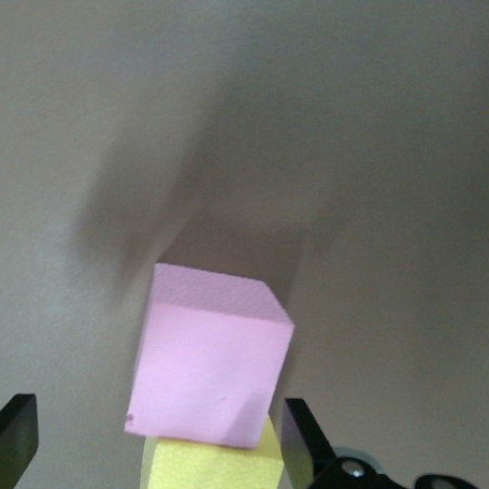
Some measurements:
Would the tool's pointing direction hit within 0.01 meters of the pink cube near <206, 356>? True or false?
false
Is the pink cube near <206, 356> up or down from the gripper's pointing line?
up
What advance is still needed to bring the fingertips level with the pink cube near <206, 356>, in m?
0.010
